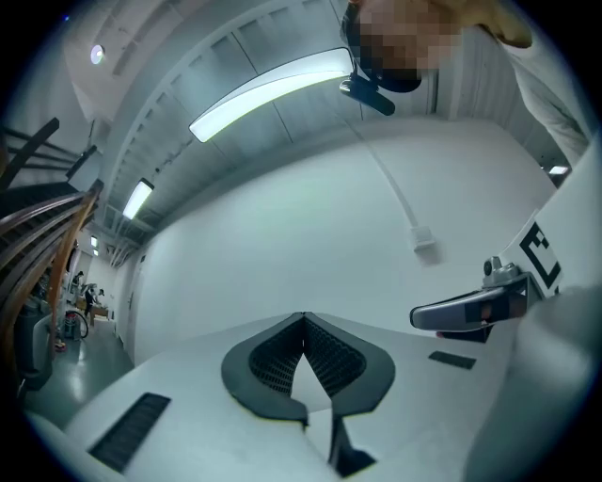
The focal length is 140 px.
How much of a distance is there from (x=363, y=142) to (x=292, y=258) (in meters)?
0.969

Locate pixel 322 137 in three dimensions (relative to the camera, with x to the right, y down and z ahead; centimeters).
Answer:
(17.5, -90.6, 106.7)

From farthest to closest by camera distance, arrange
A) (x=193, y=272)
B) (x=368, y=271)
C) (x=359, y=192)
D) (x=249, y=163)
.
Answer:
(x=249, y=163), (x=193, y=272), (x=359, y=192), (x=368, y=271)

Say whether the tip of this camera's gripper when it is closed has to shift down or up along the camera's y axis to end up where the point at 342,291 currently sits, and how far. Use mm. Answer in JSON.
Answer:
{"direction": "down", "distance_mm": 142}

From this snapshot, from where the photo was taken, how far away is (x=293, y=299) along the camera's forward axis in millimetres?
591

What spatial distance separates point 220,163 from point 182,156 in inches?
17.85

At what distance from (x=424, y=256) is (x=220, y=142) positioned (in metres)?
1.744

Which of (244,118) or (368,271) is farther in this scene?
(244,118)

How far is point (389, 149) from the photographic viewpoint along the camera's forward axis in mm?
761

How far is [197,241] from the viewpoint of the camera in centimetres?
107.7

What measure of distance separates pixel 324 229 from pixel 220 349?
85.6 centimetres

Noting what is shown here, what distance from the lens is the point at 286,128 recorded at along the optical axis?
107.4cm

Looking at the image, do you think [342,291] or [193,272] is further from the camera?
[193,272]

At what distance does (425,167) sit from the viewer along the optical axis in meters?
0.618

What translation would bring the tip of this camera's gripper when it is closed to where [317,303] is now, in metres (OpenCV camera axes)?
(0.055, 0.197, 0.440)

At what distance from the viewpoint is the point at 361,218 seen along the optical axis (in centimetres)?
63.7

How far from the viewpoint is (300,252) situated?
0.677m

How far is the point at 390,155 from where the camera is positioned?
0.735m

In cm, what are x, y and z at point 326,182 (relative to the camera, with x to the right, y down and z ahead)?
(15.0, -36.2, 81.3)

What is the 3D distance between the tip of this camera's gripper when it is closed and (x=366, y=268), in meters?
0.499

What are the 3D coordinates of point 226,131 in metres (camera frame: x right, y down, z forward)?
(-0.689, -1.009, 1.008)

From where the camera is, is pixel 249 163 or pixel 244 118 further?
pixel 249 163

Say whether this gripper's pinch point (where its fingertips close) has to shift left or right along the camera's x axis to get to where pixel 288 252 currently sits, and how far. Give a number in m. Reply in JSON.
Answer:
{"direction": "left", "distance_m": 0.076}

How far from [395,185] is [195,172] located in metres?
1.922

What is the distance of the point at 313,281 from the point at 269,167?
1034mm

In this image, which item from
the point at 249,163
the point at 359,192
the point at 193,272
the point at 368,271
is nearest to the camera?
the point at 368,271

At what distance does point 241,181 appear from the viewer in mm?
1204
